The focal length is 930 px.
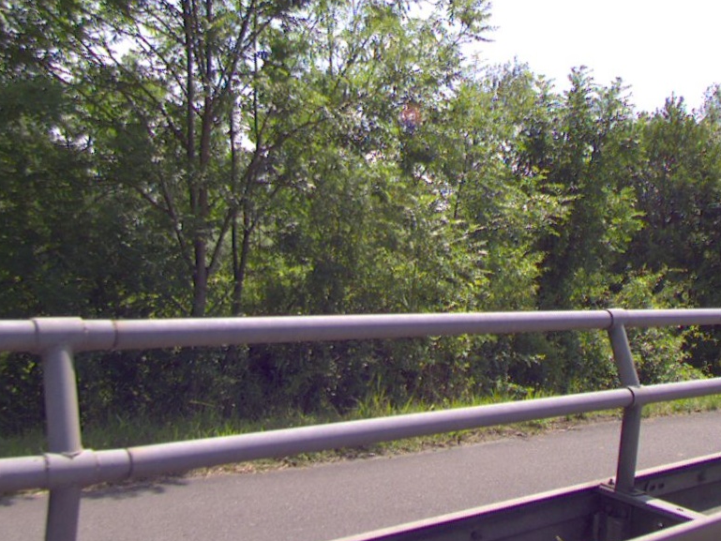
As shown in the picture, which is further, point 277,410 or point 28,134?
point 277,410

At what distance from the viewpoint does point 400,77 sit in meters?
8.19

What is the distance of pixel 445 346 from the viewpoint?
9951 millimetres

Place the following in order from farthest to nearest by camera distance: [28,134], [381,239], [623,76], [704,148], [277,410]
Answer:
1. [704,148]
2. [623,76]
3. [381,239]
4. [277,410]
5. [28,134]

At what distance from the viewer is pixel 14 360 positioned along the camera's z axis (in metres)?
7.50

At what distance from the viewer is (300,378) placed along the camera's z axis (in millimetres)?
8195

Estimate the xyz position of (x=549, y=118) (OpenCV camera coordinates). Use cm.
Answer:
(272, -210, 1339)

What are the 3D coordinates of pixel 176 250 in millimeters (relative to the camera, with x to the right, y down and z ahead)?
(-1638, -165, 8311)

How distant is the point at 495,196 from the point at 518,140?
0.74 metres

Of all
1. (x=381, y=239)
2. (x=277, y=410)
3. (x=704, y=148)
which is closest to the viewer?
(x=277, y=410)

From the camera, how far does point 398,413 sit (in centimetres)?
710

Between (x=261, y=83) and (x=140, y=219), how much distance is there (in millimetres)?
2310

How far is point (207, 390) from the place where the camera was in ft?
27.9

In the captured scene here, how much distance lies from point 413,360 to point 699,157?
32.4 m

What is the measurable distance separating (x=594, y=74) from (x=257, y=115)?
597cm

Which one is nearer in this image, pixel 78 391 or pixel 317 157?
pixel 78 391

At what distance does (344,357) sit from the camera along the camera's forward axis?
923cm

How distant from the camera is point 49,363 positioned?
23.3ft

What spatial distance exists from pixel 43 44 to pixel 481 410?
493 centimetres

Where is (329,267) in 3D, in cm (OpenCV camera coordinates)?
(-29, -2, 861)

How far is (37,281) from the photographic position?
7.80 metres

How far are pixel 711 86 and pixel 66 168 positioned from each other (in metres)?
43.8

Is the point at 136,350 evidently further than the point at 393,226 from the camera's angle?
No
